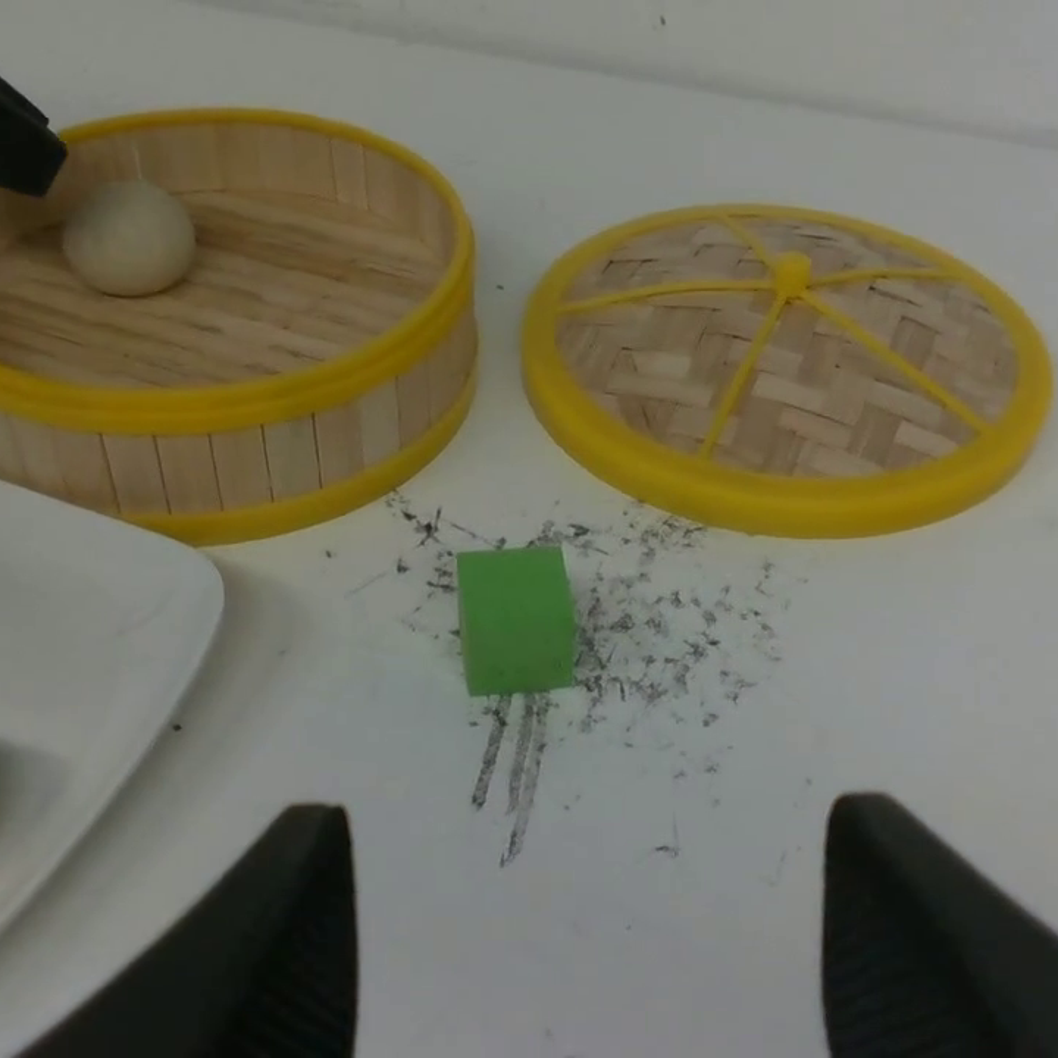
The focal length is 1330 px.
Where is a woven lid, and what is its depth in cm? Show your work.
Pixel: (788, 372)
Edges: (524, 327), (1043, 416)
Apparent span = √((1043 - 524)² + (416 - 327)²) = 527 px
Actual span ≈ 21.3 cm
Distance = focal length · actual span / apparent span = 1330 · 21.3 / 527 = 53.8 cm
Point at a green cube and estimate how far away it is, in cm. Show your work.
Pixel: (513, 582)
Edges: (512, 550), (523, 692)
Apparent span = √((523 - 512)² + (692 - 550)²) = 142 px
Actual span ≈ 4.7 cm
Distance = focal length · actual span / apparent span = 1330 · 4.7 / 142 = 44.0 cm
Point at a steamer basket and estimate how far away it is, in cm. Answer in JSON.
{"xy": [227, 406], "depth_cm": 45.3}
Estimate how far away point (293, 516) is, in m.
0.493
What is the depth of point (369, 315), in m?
0.554
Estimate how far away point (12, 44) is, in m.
0.806
